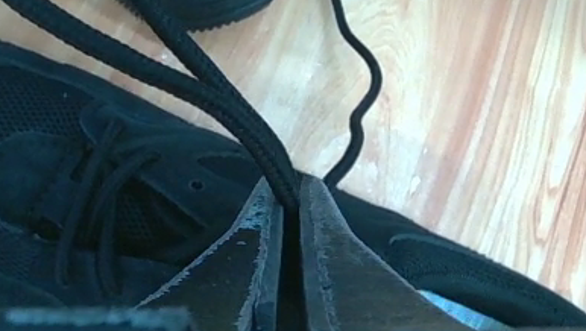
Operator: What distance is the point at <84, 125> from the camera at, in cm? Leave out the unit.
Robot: 18.7
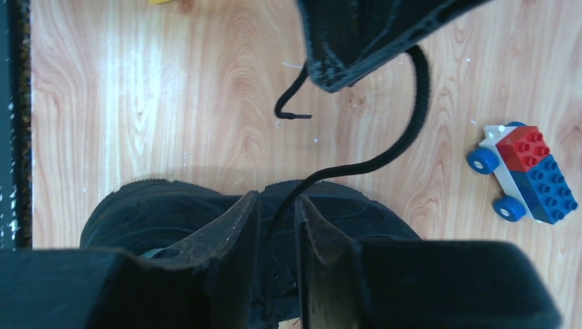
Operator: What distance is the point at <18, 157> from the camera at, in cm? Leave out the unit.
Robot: 23.6
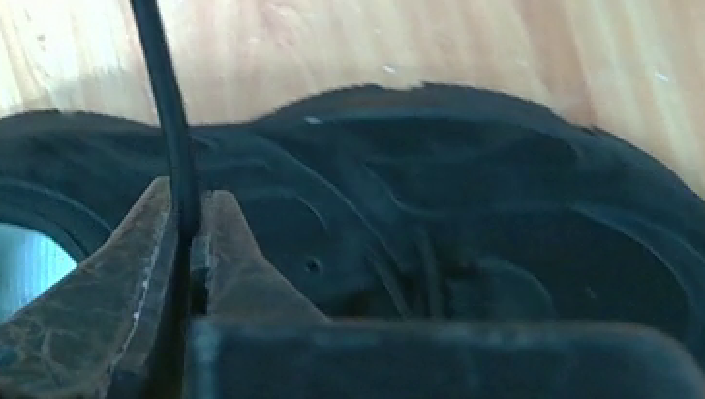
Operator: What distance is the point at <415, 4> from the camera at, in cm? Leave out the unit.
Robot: 29.8
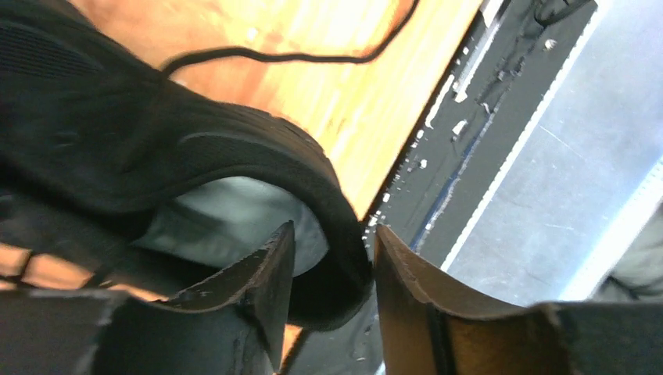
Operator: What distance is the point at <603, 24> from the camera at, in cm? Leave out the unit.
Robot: 31.6
